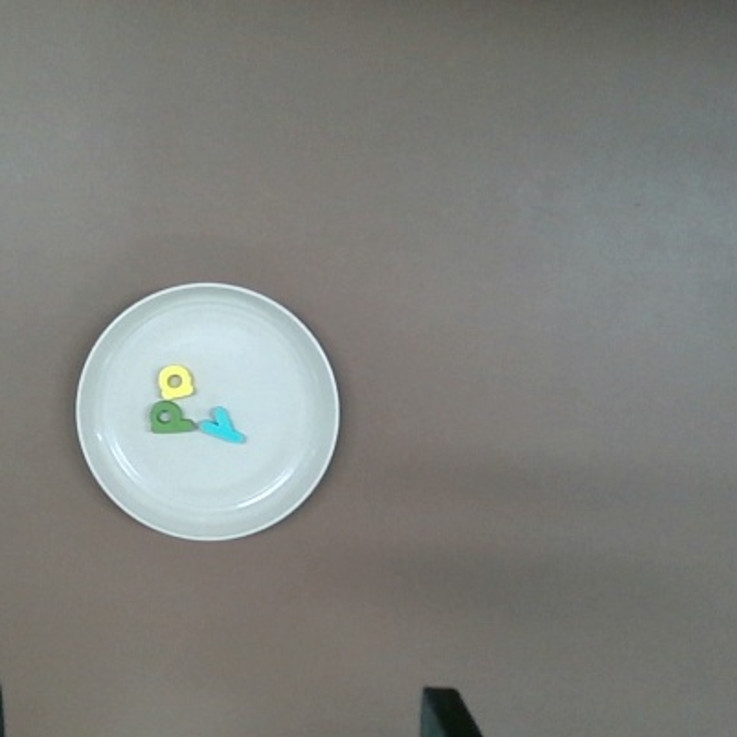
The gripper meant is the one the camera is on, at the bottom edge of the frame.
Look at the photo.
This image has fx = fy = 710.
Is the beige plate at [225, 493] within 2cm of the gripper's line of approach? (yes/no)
no
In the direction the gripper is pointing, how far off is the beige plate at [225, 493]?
16.1in
